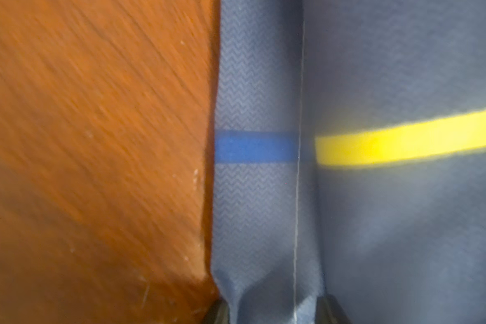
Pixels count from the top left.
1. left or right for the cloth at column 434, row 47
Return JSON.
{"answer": "right"}
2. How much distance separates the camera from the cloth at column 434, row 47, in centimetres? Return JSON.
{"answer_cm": 6.1}
